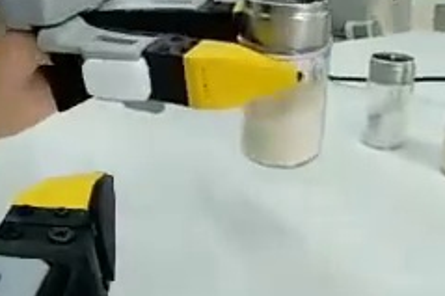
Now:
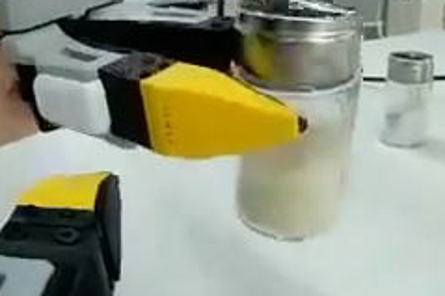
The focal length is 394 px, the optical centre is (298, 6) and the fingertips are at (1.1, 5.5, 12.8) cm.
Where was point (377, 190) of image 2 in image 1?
[359, 190]
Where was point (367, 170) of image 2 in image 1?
[349, 169]
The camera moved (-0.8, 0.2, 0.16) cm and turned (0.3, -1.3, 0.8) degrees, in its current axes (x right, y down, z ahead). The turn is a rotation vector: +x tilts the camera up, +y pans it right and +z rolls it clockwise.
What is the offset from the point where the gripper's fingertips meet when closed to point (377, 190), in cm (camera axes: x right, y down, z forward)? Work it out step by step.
Match in image 1: (359, 190)
Lens distortion: too large to triangulate
Depth by eye ≈ 28.2 cm
Right of the camera ≈ 6.2 cm
Down from the camera ≈ 14.6 cm
Offset = (right, down, depth) − fingertips = (6.2, 14.6, 28.2) − (1.1, 5.5, 12.8) = (5.1, 9.1, 15.4) cm
Would closing now pinch that exact spot? no
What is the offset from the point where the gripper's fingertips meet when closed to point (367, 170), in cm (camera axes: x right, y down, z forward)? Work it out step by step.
Match in image 1: (349, 169)
Lens distortion: too large to triangulate
Depth by eye ≈ 31.7 cm
Right of the camera ≈ 6.0 cm
Down from the camera ≈ 14.3 cm
Offset = (right, down, depth) − fingertips = (6.0, 14.3, 31.7) − (1.1, 5.5, 12.8) = (4.9, 8.8, 18.9) cm
Would closing now pinch that exact spot? no
